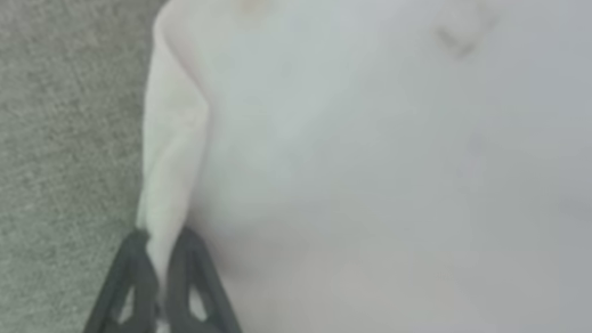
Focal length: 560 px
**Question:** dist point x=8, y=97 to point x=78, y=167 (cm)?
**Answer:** 1.7 cm

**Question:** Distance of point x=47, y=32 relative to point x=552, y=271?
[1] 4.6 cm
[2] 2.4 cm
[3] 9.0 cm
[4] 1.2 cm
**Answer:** 3

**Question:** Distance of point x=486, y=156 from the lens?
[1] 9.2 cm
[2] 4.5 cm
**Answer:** 1

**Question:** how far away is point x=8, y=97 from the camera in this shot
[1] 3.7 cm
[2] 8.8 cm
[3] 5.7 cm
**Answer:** 2

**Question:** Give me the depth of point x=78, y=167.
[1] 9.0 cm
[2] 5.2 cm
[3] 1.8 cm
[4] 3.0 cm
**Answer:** 1

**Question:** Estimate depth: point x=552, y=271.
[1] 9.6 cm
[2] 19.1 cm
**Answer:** 1

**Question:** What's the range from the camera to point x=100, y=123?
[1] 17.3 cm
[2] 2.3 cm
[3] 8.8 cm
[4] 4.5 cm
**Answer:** 3

